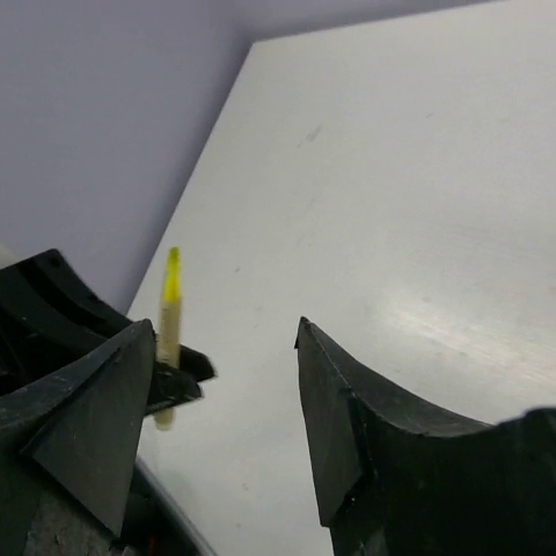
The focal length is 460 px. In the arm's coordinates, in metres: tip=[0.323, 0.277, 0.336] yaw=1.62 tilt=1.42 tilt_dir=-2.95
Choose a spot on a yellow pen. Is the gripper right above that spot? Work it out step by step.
Yellow pen: pixel (169, 313)
Where the gripper would land: (518, 438)
Gap right in the image ≈ -0.060 m
Gap up in the image ≈ 0.031 m
Image right, in the arm's axes = (cos(yaw), sin(yaw)) = (cos(1.62), sin(1.62)) = (-0.049, 0.999)
Image up, in the arm's axes = (-sin(yaw), cos(yaw)) = (-0.999, -0.049)
Move = gap right × image right + gap up × image up = -0.060 × (-0.049, 0.999) + 0.031 × (-0.999, -0.049) = (-0.028, -0.061) m
Goal = tip + move = (0.323, 0.277) + (-0.028, -0.061) = (0.295, 0.216) m
Distance to move = √((-0.028)² + (-0.061)²) = 0.067 m
Lined up (within 0.02 m)? 0.067 ≥ 0.02, so no
